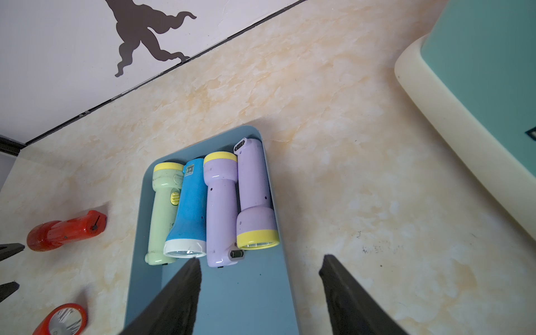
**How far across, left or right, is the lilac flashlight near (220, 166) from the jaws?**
5 cm to the left

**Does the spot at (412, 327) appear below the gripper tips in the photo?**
yes

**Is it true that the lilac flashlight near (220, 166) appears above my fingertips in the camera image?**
yes

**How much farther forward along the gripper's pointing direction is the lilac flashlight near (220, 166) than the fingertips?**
14 cm

